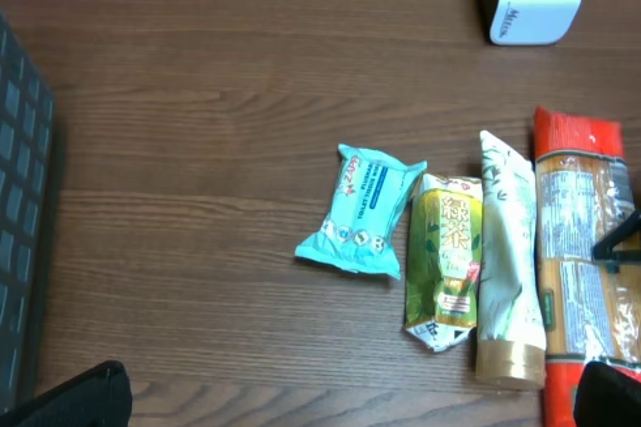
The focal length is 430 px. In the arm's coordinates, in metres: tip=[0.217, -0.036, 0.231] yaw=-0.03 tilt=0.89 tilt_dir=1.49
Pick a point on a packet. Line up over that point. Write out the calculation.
Packet: at (349, 246)
Spot straight below the gripper: (323, 417)
Gap right in the image ≈ 0.016 m
Gap up in the image ≈ 0.127 m
Image right, in the arm's axes = (cos(yaw), sin(yaw)) = (cos(-0.03), sin(-0.03)) = (1.000, -0.030)
Image up, in the arm's axes = (-sin(yaw), cos(yaw)) = (0.030, 1.000)
Move = gap right × image right + gap up × image up = 0.016 × (1.000, -0.030) + 0.127 × (0.030, 1.000) = (0.020, 0.127) m
New position = tip + move = (0.217, -0.036) + (0.020, 0.127) = (0.237, 0.091) m
Length of the move = √(0.020² + 0.127²) = 0.129 m
Lined up already (within 0.02 m)? 0.129 ≥ 0.02, so no
